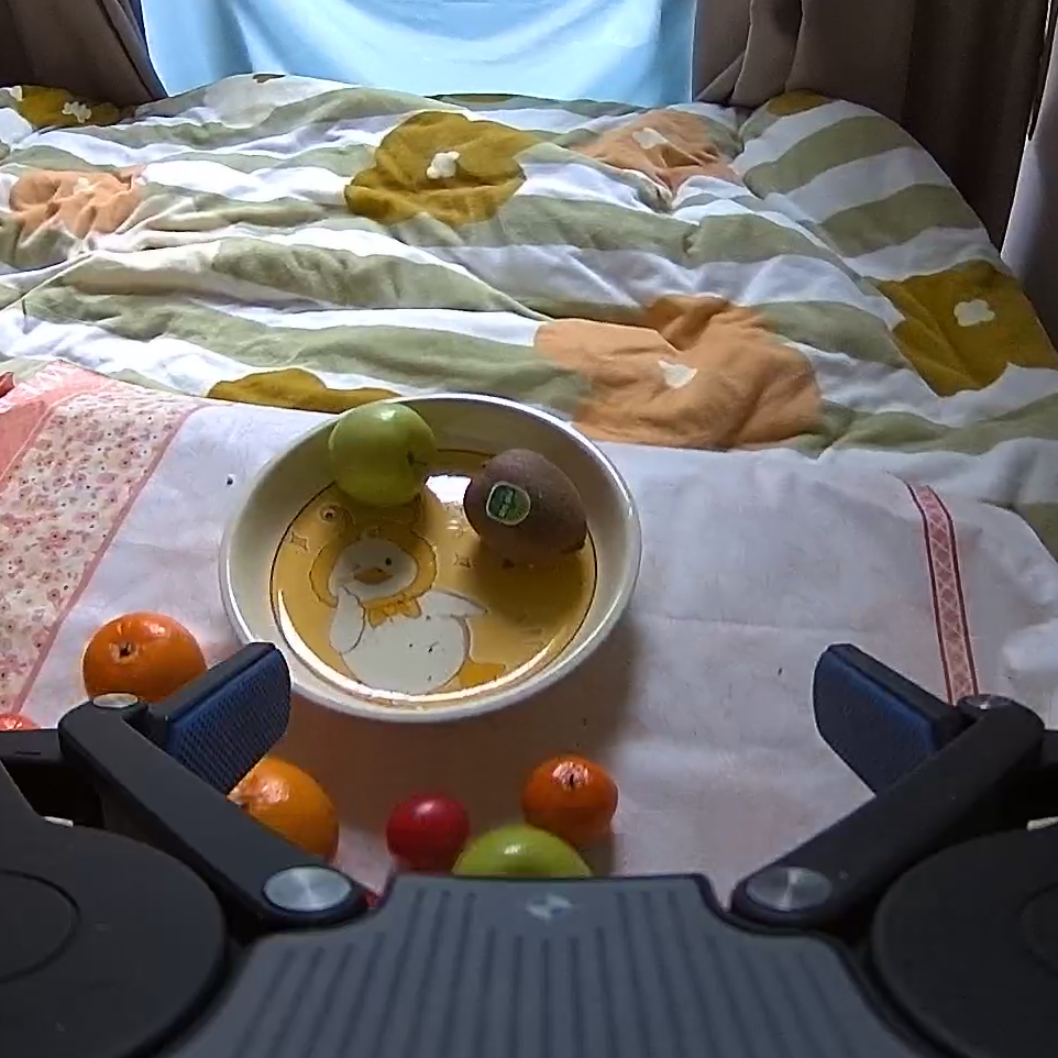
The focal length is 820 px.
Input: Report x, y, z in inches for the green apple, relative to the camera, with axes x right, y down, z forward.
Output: (-3.2, -0.1, 15.8)
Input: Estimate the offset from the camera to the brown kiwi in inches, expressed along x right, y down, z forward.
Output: (-0.3, 0.9, 15.0)
